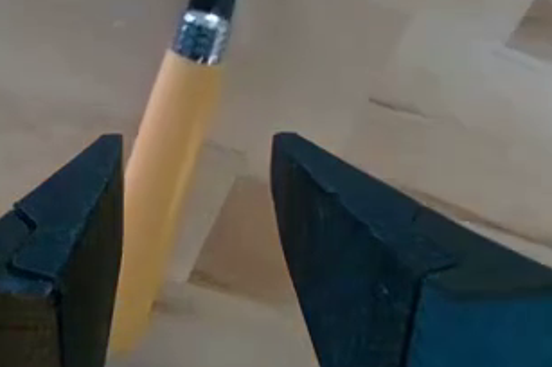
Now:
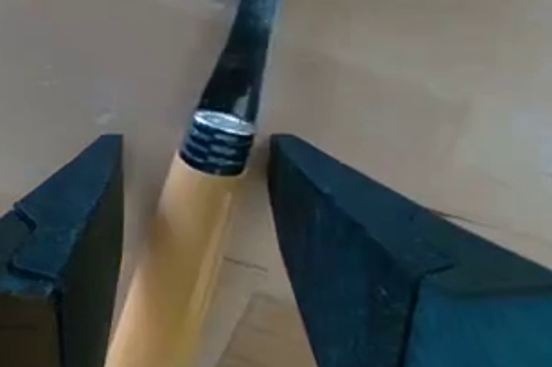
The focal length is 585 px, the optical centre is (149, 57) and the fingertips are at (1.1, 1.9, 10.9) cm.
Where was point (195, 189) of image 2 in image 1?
[182, 77]
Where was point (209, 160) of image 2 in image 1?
[195, 50]
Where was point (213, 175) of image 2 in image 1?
[197, 62]
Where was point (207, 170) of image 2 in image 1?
[193, 58]
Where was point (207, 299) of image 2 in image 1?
[191, 180]
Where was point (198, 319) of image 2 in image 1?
[181, 203]
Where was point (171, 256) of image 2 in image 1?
[159, 140]
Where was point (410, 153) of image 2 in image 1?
[360, 54]
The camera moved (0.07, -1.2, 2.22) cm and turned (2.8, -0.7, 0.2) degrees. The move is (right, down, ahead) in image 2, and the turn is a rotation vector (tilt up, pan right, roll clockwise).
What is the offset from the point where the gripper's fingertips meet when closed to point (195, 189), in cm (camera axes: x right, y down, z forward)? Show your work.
Match in image 1: (182, 77)
Lens distortion: small
With the camera's turn undone = (182, 77) rotated by (-2.8, 0.7, -0.2) degrees = (189, 106)
Parallax in y = 106 - 189 = -83 px
Pixels from centre = 106 - 57 = 49 px
Depth = (focal length · move down - pixels from centre · move ahead) / parallax = (585 · (-1.2) - 49 · 2.22) / (-83) = (-702 - 108.78) / (-83) = -810.78 / (-83) = 9.8 cm
Right of the camera = (x - centre x) · depth / focal length = (195 - 149) · 9.8 / 585 = 0.8 cm
Down from the camera = (y - centre y) · depth / focal length = (189 - 57) · 9.8 / 585 = 2.2 cm
From the fingertips = (right, down, depth) - fingertips = (0.8, 2.2, 9.8) - (1.1, 1.9, 10.9) = (-0.3, 0.3, -1.1) cm
Between the fingers? yes
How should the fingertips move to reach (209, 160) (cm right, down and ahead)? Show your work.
Match in image 1: (195, 50)
Lens distortion: small
With the camera's turn undone = (195, 50) rotated by (-2.8, 0.7, -0.2) degrees = (202, 78)
Parallax in y = 78 - 160 = -82 px
Pixels from centre = 78 - 57 = 21 px
Depth = (focal length · move down - pixels from centre · move ahead) / parallax = (585 · (-1.2) - 21 · 2.22) / (-82) = (-702 - 46.62) / (-82) = -748.62 / (-82) = 9.1 cm
Right of the camera = (x - centre x) · depth / focal length = (209 - 149) · 9.1 / 585 = 0.9 cm
Down from the camera = (y - centre y) · depth / focal length = (160 - 57) · 9.1 / 585 = 1.6 cm
From the fingertips = (right, down, depth) - fingertips = (0.9, 1.6, 9.1) - (1.1, 1.9, 10.9) = (-0.2, -0.3, -1.8) cm
Between the fingers? yes
